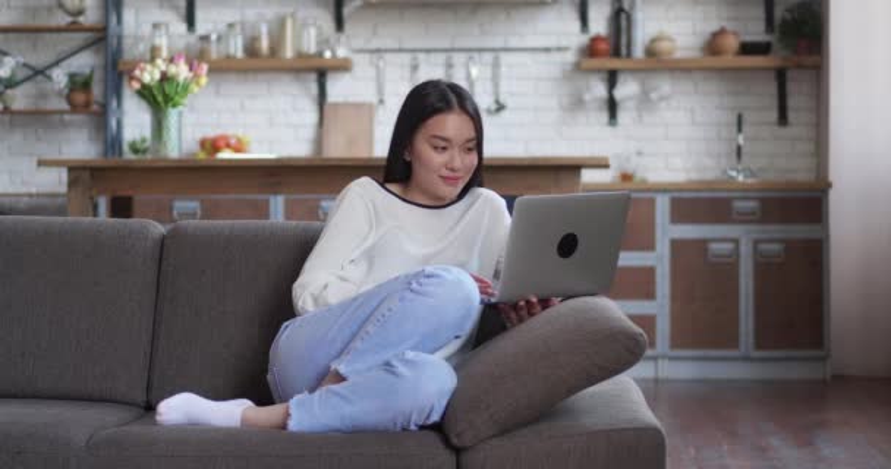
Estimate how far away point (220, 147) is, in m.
6.07
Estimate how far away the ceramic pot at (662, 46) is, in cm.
634.8
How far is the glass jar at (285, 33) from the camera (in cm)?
646.1
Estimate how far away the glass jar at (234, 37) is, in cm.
646.5
